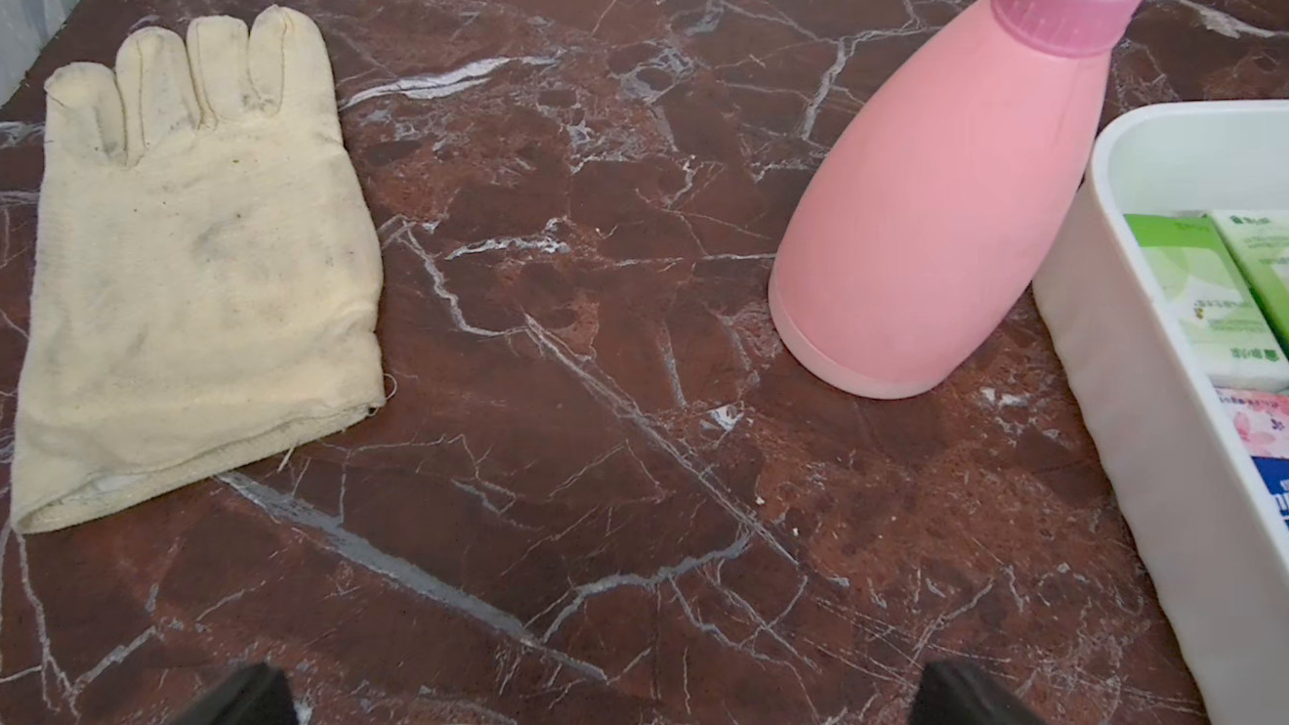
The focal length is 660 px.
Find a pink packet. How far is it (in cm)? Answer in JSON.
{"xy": [1271, 417], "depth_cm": 22.7}
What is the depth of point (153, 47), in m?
0.343
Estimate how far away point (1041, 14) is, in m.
0.159
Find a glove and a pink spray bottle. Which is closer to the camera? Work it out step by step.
Glove: pixel (204, 357), depth ≈ 26.2 cm
Pink spray bottle: pixel (939, 193), depth ≈ 19.1 cm
Depths: 19.1 < 26.2
Closer to the camera: pink spray bottle
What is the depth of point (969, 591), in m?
0.229
